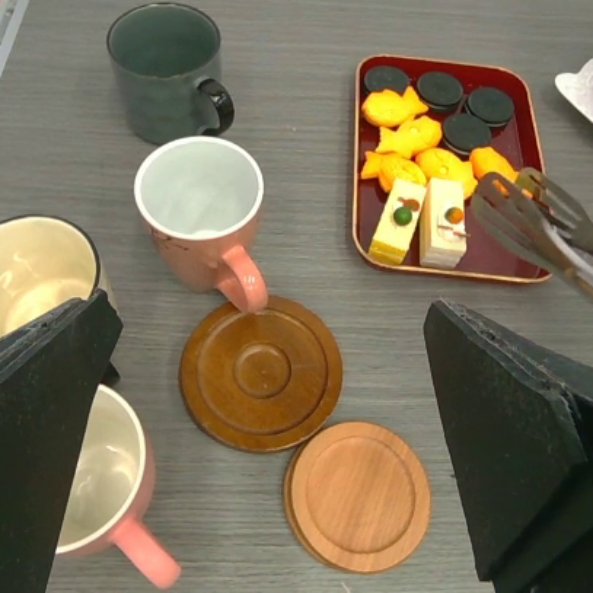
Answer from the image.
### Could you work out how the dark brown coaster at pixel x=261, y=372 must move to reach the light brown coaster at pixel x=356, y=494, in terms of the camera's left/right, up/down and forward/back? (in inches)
2.4 to the right, 2.8 down and 1.3 back

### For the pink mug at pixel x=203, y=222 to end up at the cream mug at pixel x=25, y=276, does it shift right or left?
left

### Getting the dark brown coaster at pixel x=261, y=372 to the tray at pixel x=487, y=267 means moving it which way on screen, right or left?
right

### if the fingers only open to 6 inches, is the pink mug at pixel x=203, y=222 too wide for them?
no

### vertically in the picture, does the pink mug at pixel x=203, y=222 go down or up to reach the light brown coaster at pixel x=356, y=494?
down

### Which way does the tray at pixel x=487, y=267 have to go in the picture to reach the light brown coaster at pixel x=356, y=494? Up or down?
down

